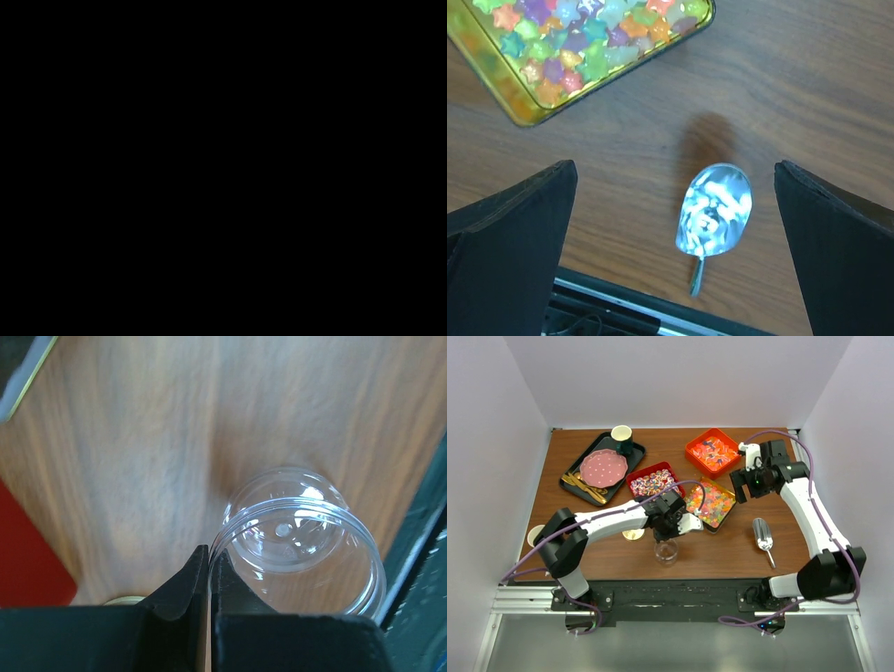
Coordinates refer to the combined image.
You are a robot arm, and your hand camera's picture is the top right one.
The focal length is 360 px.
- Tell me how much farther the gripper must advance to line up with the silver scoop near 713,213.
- 0.047 metres.
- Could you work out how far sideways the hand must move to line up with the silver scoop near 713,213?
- Right: 0.031 metres.
